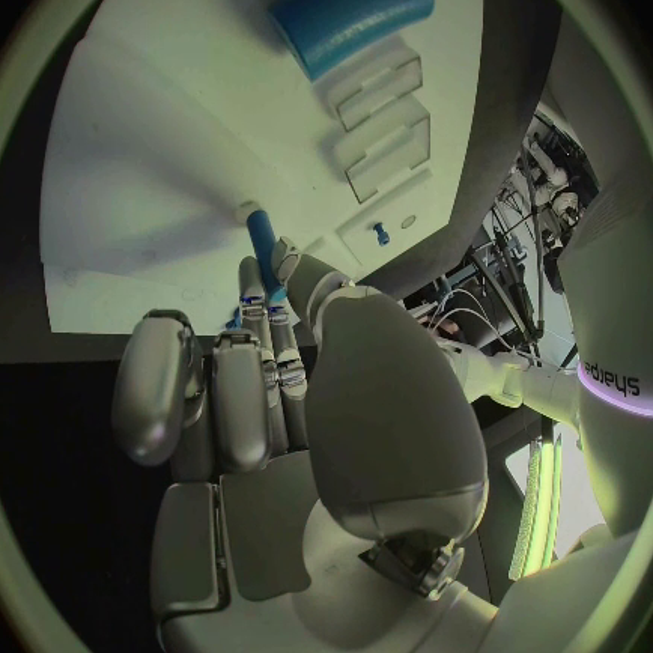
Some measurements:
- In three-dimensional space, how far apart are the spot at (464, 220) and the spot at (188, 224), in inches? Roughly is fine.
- Roughly 17 in
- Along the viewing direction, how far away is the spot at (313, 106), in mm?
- Roughly 90 mm
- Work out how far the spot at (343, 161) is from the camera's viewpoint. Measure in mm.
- Roughly 119 mm
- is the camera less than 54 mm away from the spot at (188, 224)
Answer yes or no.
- No
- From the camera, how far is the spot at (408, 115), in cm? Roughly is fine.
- Roughly 10 cm
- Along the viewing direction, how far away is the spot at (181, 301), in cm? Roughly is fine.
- Roughly 18 cm
